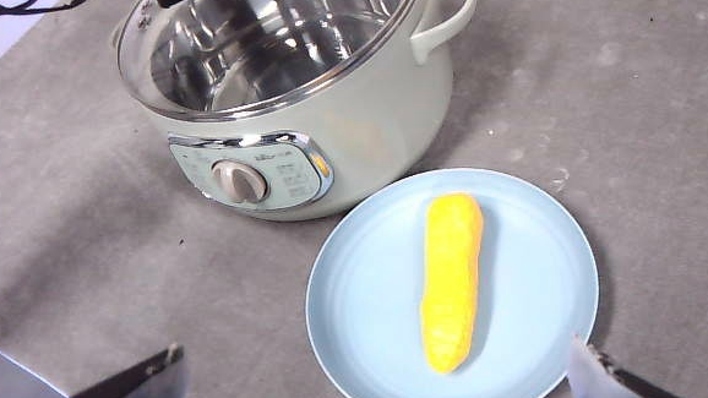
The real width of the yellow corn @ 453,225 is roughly 35 millimetres.
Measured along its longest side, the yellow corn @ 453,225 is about 128 millimetres.
